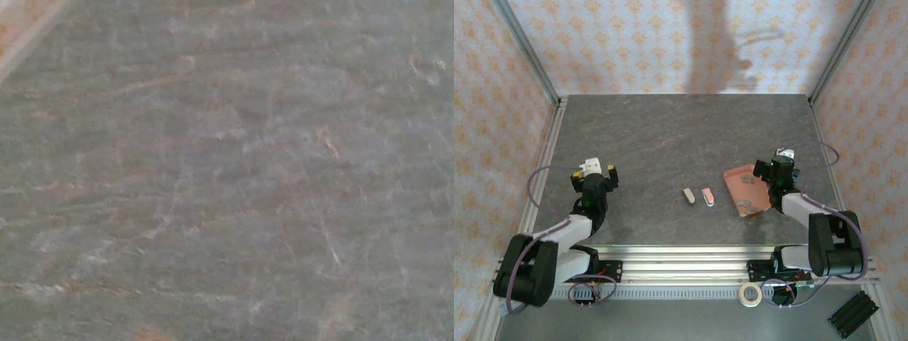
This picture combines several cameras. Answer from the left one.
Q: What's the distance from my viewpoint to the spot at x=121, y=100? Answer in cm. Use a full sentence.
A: Along the camera's viewing axis, the spot at x=121, y=100 is 30.5 cm out.
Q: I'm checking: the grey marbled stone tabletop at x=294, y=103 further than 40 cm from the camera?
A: No.
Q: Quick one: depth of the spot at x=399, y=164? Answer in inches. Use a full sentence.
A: The spot at x=399, y=164 lies at roughly 9.9 in from the camera.
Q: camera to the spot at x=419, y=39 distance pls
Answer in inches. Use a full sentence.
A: From the viewpoint of this photo, the spot at x=419, y=39 is 12.8 in away.
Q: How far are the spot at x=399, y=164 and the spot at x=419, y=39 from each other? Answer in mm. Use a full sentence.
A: A string stretched from the spot at x=399, y=164 to the spot at x=419, y=39 would measure 119 mm.
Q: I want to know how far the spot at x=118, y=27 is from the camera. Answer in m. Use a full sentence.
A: From the viewpoint of this photo, the spot at x=118, y=27 is 0.366 m away.
